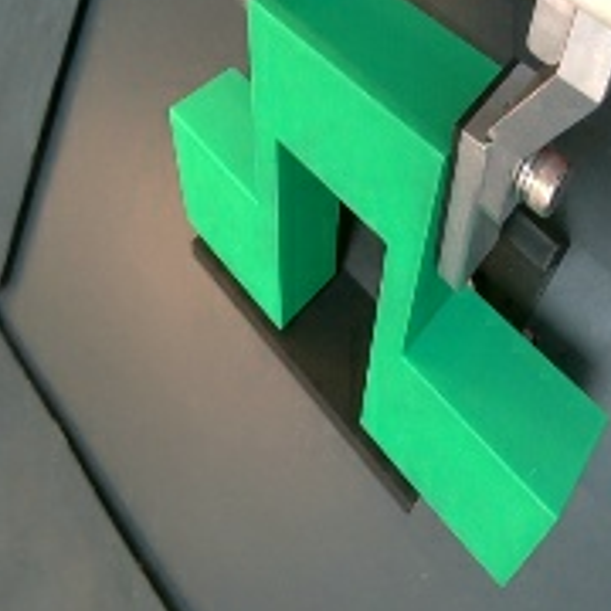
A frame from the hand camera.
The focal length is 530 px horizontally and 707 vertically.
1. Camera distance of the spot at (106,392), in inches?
approx. 12.5 inches
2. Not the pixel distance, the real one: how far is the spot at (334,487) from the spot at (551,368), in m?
approx. 0.118 meters
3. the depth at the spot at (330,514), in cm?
approx. 24.3 centimeters
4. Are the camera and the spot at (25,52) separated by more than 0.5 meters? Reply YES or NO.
NO
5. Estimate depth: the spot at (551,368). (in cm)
approx. 15.1 centimeters
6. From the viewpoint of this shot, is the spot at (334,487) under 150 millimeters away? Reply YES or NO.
NO
